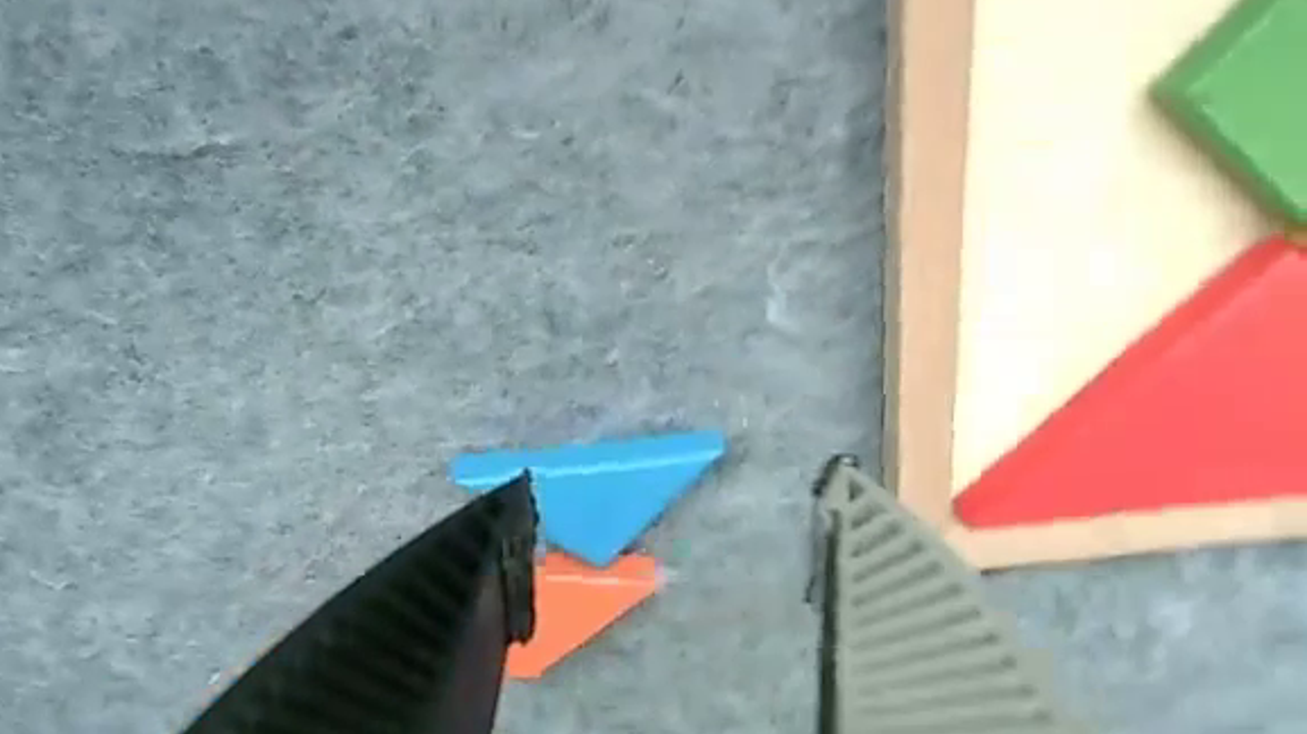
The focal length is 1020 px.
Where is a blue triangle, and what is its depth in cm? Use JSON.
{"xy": [594, 472], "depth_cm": 17.6}
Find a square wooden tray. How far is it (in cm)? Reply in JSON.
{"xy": [923, 177], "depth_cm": 15.3}
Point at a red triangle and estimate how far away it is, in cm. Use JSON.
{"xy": [1172, 427], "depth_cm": 17.1}
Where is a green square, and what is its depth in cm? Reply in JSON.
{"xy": [1244, 82], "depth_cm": 14.4}
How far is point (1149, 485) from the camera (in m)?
0.18
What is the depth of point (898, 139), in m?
0.15
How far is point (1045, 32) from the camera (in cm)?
15.0
